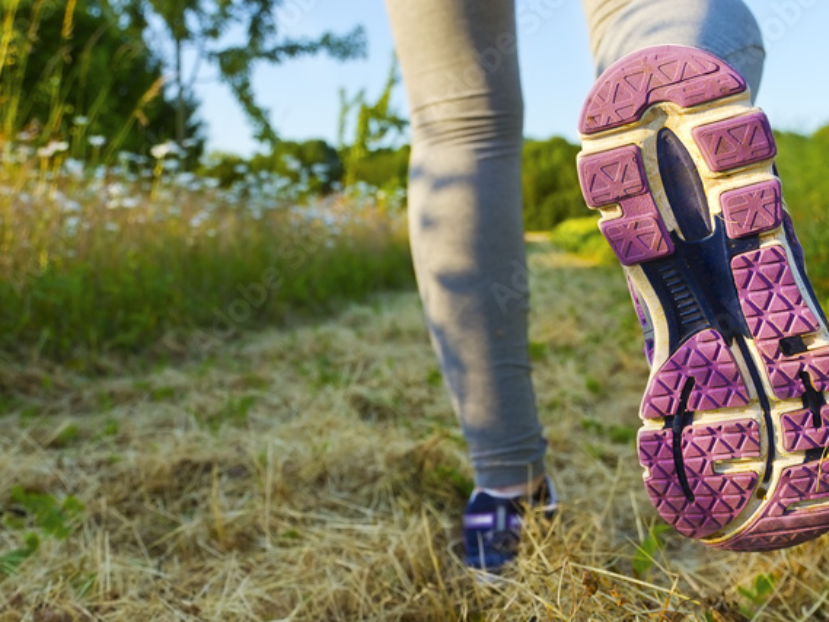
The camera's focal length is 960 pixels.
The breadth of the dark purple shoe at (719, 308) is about 3.3 inches.
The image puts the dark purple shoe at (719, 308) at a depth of 19.0 inches.
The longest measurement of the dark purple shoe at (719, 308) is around 10.0 inches.
